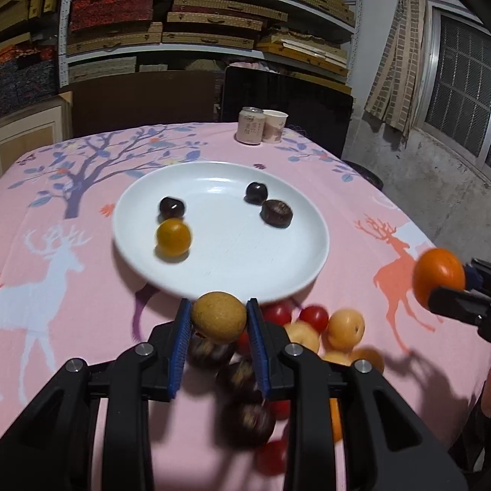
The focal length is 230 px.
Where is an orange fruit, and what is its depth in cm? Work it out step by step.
Pixel: (174, 237)
Edges: (170, 218), (177, 256)
Span in pixels = sqrt((177 - 170)^2 + (256 - 218)^2) = 39 px
Physical span ≈ 3.8 cm
Depth = focal length * physical span / span in pixels = 230 * 3.8 / 39 = 22.4 cm
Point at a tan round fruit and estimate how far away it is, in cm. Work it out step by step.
Pixel: (218, 314)
Edges: (195, 302), (242, 331)
Span in pixels = sqrt((242 - 195)^2 + (331 - 302)^2) = 55 px
Physical span ≈ 2.8 cm
Depth = focal length * physical span / span in pixels = 230 * 2.8 / 55 = 11.7 cm
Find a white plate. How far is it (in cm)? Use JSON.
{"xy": [241, 256], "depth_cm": 25.9}
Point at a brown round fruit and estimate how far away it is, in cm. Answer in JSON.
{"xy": [346, 324], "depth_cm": 17.9}
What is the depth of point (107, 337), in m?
0.18
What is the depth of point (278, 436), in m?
0.13
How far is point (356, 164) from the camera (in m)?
1.50
